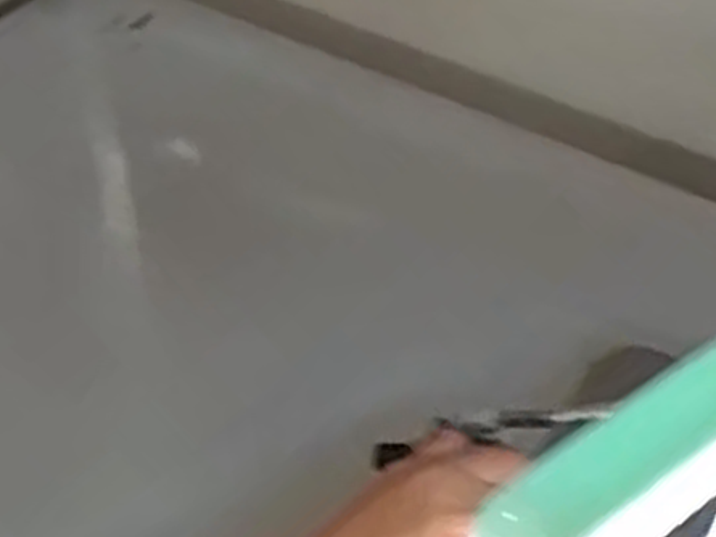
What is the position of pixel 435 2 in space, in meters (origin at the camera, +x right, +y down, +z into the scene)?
(0.065, -0.223, 1.005)

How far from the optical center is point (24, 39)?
0.862 m

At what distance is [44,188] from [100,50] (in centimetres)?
14.3

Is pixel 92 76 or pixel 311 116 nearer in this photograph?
pixel 92 76

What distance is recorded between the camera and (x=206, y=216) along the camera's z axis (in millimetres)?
1089

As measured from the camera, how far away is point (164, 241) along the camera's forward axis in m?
1.101

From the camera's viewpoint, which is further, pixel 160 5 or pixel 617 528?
pixel 160 5

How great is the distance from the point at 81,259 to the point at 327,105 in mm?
259

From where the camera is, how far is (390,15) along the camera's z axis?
1.027 metres

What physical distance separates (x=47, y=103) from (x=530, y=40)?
389 millimetres

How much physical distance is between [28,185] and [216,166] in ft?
0.540

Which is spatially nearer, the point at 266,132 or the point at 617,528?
the point at 617,528

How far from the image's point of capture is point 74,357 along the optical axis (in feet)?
3.716

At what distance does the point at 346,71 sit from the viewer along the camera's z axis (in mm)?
1014

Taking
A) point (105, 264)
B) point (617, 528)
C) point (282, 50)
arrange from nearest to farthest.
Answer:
point (617, 528)
point (282, 50)
point (105, 264)

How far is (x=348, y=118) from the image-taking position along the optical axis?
1050mm

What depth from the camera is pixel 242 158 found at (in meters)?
1.052

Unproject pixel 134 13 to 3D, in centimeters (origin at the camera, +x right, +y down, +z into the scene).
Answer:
(-16.6, -19.0, 89.7)

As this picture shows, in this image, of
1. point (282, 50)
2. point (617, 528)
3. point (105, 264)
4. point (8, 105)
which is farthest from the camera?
point (105, 264)

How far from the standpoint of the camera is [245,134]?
3.417 feet

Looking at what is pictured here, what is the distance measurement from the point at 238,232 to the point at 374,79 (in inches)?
7.82

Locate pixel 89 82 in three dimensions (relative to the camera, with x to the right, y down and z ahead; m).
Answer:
(-0.207, -0.143, 0.929)

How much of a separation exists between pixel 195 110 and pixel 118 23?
0.449ft
